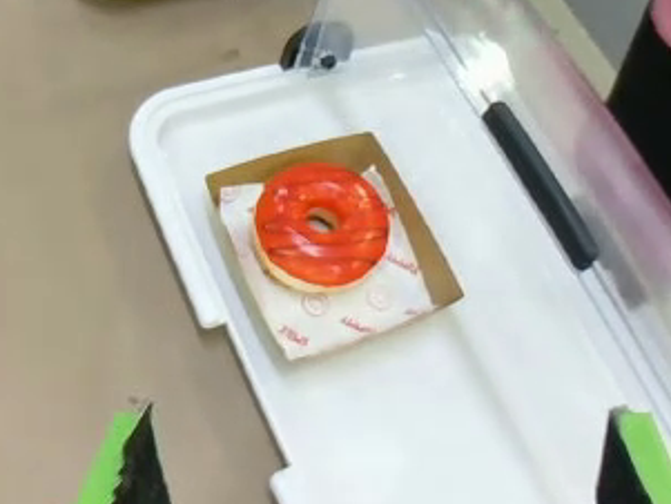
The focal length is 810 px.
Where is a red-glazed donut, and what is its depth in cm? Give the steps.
Pixel: (322, 221)
Opposite edges: (255, 227), (389, 227)
Size in pixels = 389 - 255 = 134 px
Real size ~ 8.8 cm
Depth = focal length * real size / size in pixels = 810 * 8.8 / 134 = 53.2 cm
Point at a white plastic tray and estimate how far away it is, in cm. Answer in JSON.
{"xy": [440, 444], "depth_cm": 49.4}
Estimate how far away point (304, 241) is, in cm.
51.3
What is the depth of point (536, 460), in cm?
50.2
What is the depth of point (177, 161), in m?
0.549
